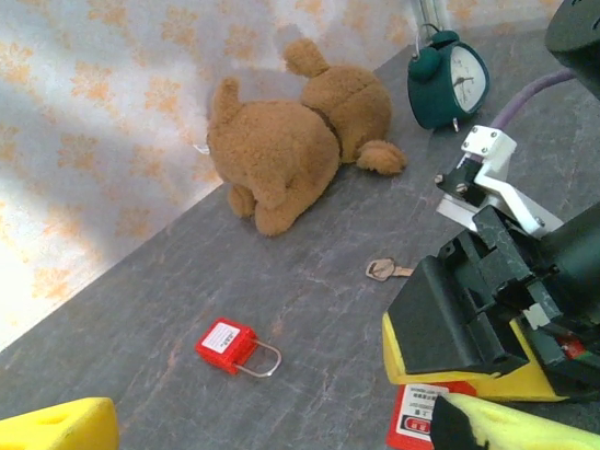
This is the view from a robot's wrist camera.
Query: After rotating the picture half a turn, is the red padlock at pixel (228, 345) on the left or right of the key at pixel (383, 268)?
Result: Right
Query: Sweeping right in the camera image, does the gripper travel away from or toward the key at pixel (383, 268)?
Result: Toward
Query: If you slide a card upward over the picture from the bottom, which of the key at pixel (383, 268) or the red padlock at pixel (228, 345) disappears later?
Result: The key
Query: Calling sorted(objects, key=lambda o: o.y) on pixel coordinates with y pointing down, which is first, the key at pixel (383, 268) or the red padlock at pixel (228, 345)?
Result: The key
